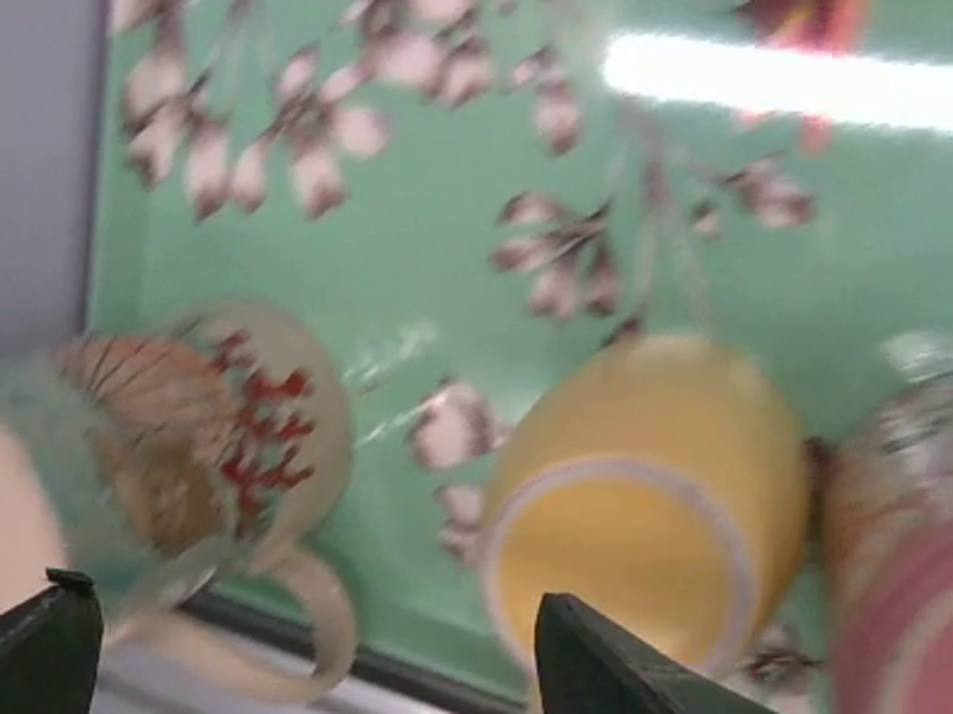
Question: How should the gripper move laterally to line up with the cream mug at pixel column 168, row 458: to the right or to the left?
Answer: Left.

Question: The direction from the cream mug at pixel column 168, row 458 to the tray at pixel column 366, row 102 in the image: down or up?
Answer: Up.

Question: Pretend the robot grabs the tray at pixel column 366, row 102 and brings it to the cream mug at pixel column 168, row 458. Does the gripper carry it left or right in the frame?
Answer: Left.

